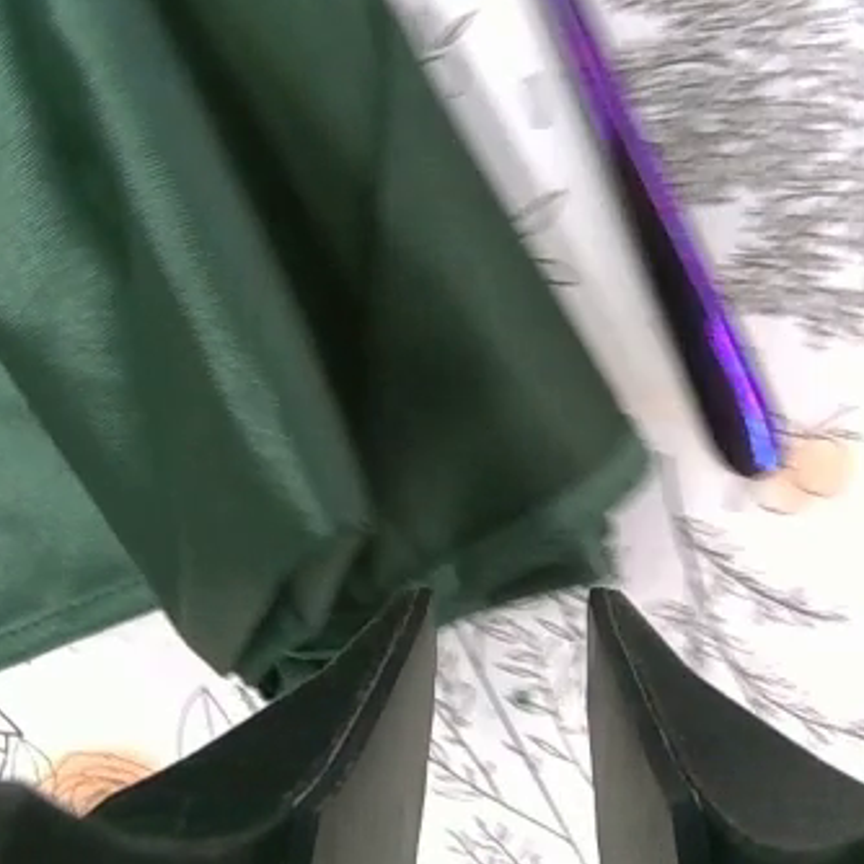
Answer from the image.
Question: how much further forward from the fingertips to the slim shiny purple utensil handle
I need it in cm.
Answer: 3.9

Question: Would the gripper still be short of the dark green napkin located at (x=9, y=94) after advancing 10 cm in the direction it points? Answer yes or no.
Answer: No

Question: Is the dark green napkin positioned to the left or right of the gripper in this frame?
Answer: left

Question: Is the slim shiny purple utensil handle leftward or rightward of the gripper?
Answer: right

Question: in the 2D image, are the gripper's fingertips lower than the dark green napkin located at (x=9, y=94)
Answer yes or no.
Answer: Yes

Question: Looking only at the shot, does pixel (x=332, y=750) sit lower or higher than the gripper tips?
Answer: Lower

